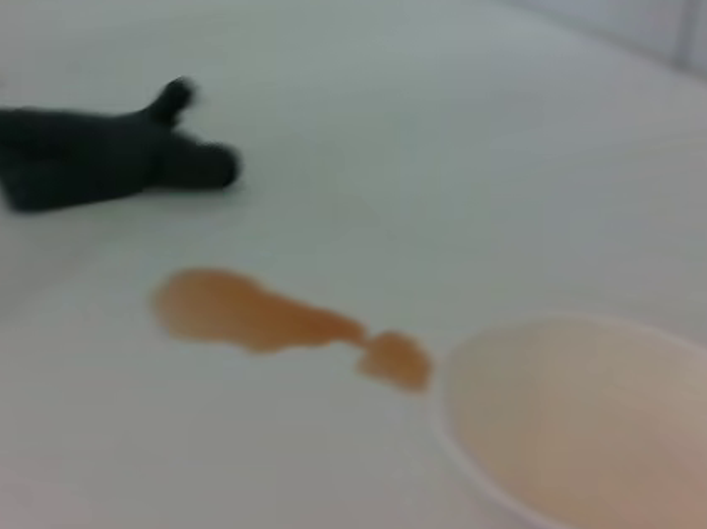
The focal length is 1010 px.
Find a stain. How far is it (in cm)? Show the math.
Pixel: (203, 305)
Endpoints: (157, 294), (428, 355)
Size in pixels = sqrt((428 - 157)^2 + (355 - 294)^2) = 278 px
Actual size ≈ 11.0 cm
Distance from the camera = focal length * actual size / size in pixels = 1010 * 11.0 / 278 = 40.0 cm
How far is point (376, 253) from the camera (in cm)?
44.5
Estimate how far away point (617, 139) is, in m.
0.569
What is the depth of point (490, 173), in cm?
52.5
